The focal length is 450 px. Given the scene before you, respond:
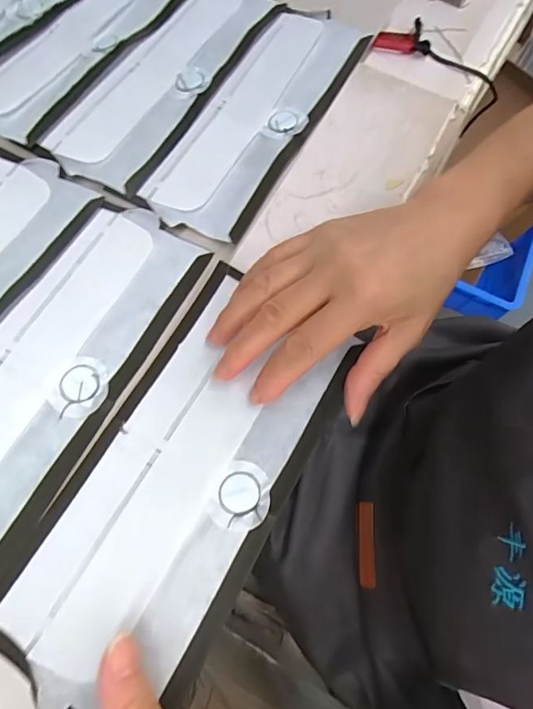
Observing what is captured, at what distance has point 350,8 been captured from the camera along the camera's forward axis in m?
0.428

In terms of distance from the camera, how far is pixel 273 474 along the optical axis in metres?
0.251

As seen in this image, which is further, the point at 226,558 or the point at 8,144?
the point at 8,144

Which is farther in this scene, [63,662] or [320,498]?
[320,498]

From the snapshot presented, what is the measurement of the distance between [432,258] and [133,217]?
0.643 ft

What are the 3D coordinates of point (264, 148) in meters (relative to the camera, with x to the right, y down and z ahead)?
(-0.002, -0.151, 0.329)

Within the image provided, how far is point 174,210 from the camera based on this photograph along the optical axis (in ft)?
1.014

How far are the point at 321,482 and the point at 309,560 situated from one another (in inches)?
2.81

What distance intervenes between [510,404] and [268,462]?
5.76 inches

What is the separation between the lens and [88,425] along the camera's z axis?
10.10 inches

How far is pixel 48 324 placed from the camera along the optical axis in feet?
0.911

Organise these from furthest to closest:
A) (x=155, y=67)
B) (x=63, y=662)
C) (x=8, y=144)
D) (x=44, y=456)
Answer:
(x=155, y=67), (x=8, y=144), (x=44, y=456), (x=63, y=662)

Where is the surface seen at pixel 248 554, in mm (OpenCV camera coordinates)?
(-10, 103, 235)

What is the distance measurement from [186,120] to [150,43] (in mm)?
83

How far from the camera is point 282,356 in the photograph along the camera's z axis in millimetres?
244

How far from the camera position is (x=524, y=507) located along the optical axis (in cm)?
22.7

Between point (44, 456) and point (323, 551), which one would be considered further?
point (323, 551)

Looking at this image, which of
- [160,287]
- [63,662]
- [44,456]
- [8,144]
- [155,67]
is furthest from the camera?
[155,67]

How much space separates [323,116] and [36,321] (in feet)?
0.832

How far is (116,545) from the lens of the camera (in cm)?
23.4

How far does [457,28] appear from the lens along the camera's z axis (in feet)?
1.391

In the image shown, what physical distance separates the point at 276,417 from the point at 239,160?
0.621 ft

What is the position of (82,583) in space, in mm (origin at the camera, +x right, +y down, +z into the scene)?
(-92, 114, 227)
